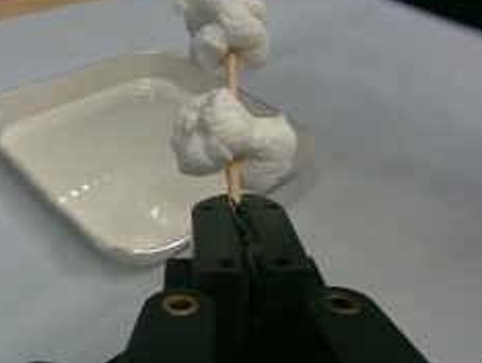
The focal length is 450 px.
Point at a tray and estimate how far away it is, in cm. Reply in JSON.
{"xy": [81, 126], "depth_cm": 27.6}
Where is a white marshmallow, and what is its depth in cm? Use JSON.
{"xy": [223, 13], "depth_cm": 14.5}
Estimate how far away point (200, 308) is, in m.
0.072
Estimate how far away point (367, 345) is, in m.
0.063
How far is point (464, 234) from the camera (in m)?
0.248
